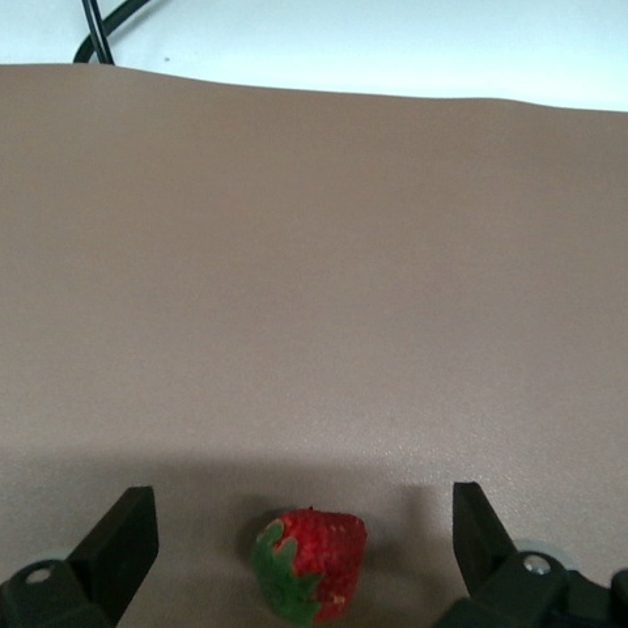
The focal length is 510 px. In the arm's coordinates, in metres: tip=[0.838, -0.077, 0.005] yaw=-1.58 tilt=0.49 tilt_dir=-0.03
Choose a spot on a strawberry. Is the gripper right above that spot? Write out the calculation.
Strawberry: pixel (308, 552)
Where the gripper would land: (307, 500)
Error right in the image ≈ 0.001 m
Error up in the image ≈ -0.014 m
Image right, in the arm's axes = (cos(yaw), sin(yaw)) = (cos(-1.58), sin(-1.58)) = (-0.009, -1.000)
Image up, in the arm's axes = (-sin(yaw), cos(yaw)) = (1.000, -0.009)
Move = error right * image right + error up * image up = 0.001 * (-0.009, -1.000) + (-0.014) * (1.000, -0.009) = (-0.014, -0.001) m
Goal = tip + move = (0.838, -0.077) + (-0.014, -0.001) = (0.824, -0.078) m
Distance to move = sqrt((-0.014)^2 + (-0.001)^2) = 0.014 m
Lined up (within 0.02 m)? 0.014 < 0.02, so yes
